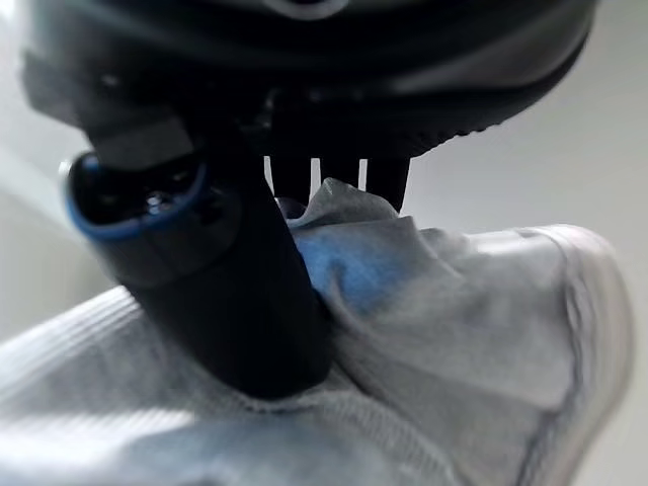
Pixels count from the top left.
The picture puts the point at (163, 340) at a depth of 82 millimetres.
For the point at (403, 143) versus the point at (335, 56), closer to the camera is the point at (335, 56).
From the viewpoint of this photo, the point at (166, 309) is 72 millimetres away.
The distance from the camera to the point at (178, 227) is 61 millimetres.
